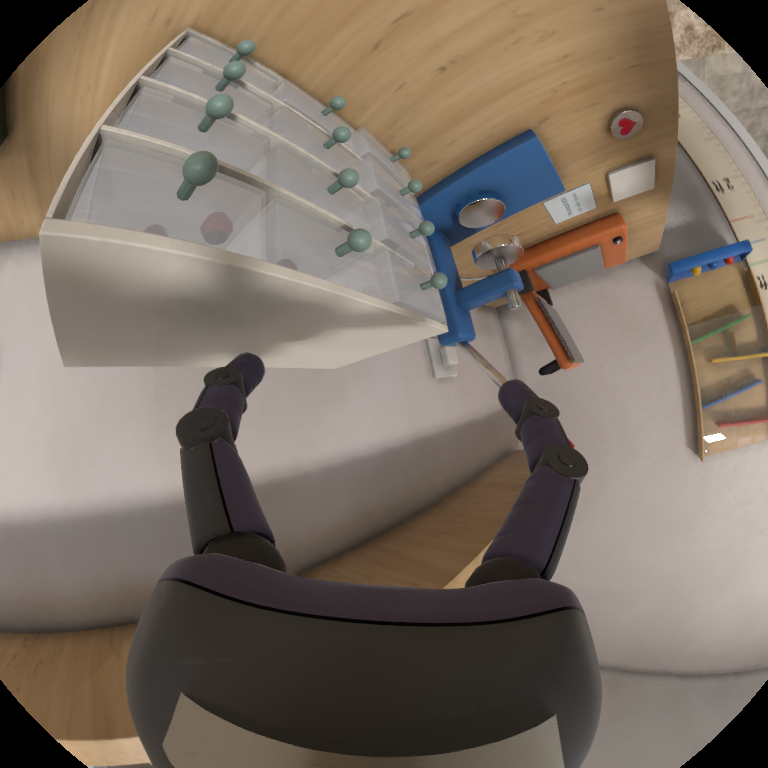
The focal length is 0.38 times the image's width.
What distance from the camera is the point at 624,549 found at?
23.49 inches

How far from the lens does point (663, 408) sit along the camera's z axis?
54.3cm

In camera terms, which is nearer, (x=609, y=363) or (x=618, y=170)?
(x=618, y=170)

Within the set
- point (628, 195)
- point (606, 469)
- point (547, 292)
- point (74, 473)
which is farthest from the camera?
point (606, 469)

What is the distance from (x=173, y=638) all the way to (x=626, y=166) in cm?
54.3

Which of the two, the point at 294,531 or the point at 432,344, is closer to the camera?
the point at 294,531

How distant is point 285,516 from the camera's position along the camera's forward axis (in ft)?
1.049

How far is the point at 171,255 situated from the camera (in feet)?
0.227

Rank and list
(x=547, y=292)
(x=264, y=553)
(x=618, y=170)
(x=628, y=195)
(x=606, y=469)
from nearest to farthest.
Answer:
(x=264, y=553)
(x=618, y=170)
(x=628, y=195)
(x=547, y=292)
(x=606, y=469)

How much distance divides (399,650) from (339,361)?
277mm

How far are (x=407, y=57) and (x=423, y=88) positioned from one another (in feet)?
0.124

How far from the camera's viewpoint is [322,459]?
0.375 meters

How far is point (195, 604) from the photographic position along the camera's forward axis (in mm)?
28

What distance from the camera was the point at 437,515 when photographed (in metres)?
0.442

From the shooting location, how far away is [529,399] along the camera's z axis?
11.6 cm

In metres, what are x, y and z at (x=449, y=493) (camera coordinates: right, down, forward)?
(0.130, 0.218, 0.544)

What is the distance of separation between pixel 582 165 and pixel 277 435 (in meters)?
0.541

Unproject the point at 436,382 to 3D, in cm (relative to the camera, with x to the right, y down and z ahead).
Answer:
(10.6, -0.3, 58.3)

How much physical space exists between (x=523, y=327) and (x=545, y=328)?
0.375 m

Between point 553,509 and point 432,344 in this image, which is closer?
point 553,509

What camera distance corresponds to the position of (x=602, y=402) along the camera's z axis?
0.683 metres

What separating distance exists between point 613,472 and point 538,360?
428mm

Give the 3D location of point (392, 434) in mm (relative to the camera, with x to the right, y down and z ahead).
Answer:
(14, 82, 471)
